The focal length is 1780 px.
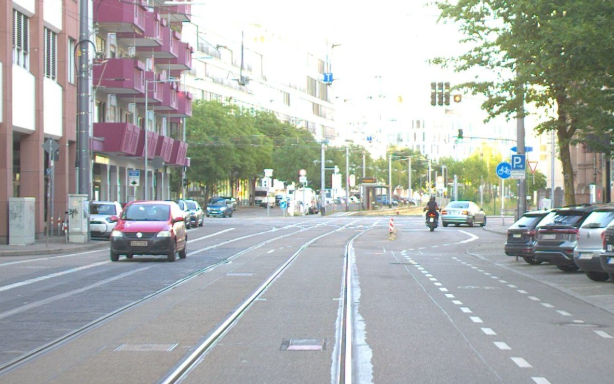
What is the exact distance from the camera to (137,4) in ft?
252

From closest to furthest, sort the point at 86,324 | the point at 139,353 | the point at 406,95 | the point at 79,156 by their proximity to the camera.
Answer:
the point at 139,353, the point at 86,324, the point at 79,156, the point at 406,95

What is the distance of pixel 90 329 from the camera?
2072 cm

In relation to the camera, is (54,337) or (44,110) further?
(44,110)

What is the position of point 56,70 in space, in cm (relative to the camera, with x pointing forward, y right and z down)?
(6356, -889, -427)

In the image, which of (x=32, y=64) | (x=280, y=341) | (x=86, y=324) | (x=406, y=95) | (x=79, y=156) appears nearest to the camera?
(x=280, y=341)

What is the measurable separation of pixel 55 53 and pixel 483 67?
22.3 meters

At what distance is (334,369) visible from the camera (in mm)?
15816

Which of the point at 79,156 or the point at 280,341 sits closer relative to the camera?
the point at 280,341

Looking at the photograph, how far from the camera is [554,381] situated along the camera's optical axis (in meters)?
15.3

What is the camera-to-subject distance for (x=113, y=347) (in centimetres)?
1818

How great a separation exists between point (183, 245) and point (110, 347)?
1064 inches

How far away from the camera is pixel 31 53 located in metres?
60.9

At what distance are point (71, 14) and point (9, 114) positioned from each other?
40.8ft

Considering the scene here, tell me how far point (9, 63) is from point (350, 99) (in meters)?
12.9

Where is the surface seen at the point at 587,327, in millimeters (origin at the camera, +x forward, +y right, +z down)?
(21849, 3471, 1665)

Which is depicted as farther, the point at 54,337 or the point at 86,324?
the point at 86,324

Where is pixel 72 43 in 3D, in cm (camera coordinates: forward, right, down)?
(6939, -908, -572)

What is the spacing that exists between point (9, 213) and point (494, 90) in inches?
721

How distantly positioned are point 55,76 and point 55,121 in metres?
1.62

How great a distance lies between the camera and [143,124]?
7684 cm

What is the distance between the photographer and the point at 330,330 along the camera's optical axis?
805 inches

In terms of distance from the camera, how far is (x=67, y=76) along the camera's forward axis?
68.0 m
